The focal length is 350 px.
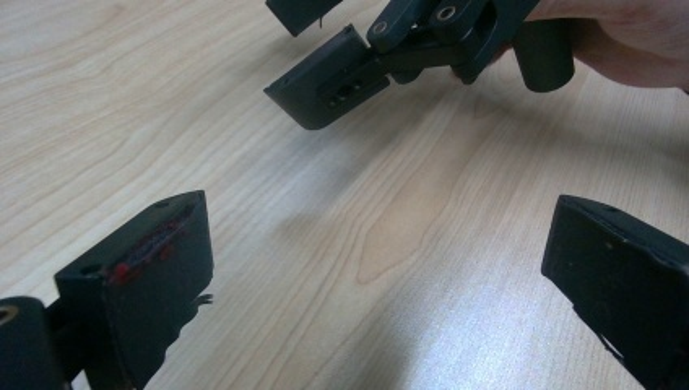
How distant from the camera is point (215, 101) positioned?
192mm

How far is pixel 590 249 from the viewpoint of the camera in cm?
7.6

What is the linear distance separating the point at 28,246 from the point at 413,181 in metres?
0.167

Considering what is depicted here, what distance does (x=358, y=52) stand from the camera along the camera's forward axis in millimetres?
118

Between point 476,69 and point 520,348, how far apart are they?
110 mm

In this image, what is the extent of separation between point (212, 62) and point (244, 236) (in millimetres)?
117

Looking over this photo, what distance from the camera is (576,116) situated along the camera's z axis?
0.227m

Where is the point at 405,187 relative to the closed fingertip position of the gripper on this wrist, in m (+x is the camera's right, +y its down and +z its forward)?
(0.021, -0.011, 0.064)

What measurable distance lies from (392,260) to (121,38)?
0.205 m

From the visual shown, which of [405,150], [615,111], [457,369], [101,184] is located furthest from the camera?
[615,111]

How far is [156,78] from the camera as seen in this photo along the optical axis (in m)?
0.195

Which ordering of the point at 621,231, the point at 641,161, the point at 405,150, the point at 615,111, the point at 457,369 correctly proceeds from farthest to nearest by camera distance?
1. the point at 615,111
2. the point at 641,161
3. the point at 405,150
4. the point at 457,369
5. the point at 621,231

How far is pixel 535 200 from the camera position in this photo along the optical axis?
0.605ft

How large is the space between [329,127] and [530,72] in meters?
0.104

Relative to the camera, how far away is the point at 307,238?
0.509 feet

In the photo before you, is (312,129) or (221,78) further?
(221,78)

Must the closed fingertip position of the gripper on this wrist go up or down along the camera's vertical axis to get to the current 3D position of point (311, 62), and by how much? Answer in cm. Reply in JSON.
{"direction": "up", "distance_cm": 5.3}

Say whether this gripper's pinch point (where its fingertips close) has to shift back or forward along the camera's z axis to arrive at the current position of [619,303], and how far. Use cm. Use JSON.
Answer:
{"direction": "back", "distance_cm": 4.4}

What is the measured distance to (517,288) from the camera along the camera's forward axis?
0.511ft

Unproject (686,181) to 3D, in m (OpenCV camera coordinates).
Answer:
(0.203, -0.008, 0.208)

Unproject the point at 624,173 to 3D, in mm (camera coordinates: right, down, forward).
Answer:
(164, -13, 205)

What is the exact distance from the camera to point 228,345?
12.7 centimetres

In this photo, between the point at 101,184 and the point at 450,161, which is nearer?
the point at 101,184

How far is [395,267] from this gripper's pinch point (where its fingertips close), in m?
0.048

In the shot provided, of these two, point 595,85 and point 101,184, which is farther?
point 595,85

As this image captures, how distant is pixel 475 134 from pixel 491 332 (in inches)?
4.41

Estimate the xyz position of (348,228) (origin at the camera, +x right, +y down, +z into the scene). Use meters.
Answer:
(0.002, 0.015, 0.161)
